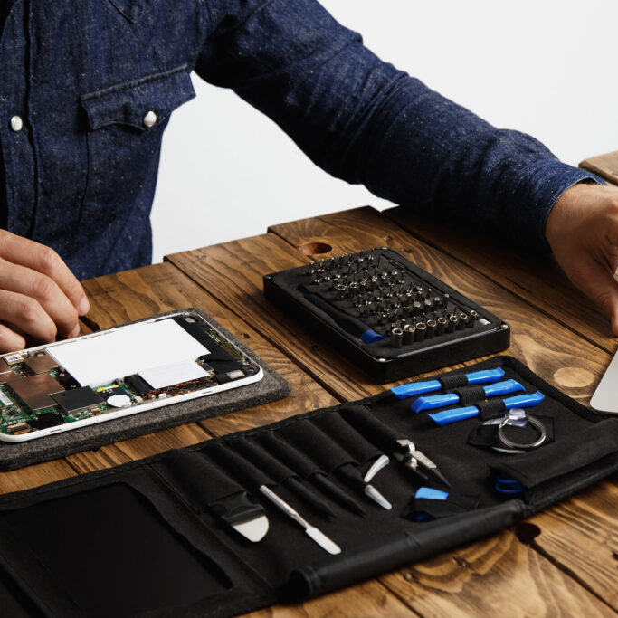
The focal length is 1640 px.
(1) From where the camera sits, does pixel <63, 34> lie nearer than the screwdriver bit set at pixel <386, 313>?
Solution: no
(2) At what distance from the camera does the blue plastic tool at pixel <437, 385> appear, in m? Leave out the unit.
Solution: 1.115
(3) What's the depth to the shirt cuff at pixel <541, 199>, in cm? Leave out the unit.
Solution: 131.1
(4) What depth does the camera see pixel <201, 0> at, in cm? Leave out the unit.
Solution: 140.9
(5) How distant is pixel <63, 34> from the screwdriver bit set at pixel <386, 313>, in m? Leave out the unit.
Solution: 0.406
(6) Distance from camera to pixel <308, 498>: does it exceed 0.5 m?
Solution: yes
